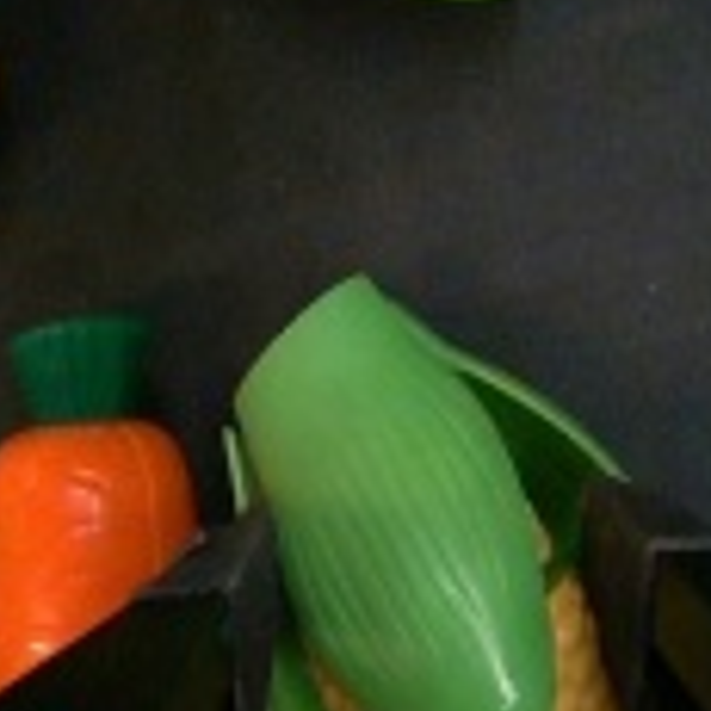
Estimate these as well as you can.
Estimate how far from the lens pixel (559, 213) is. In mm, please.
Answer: 171 mm
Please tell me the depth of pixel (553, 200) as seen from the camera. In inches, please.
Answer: 6.7 in
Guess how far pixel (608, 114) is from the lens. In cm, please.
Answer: 17.1 cm
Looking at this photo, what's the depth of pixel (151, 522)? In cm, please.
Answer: 13.9 cm
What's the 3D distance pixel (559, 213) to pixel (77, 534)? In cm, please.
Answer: 9.1 cm
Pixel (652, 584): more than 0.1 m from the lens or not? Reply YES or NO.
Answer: YES
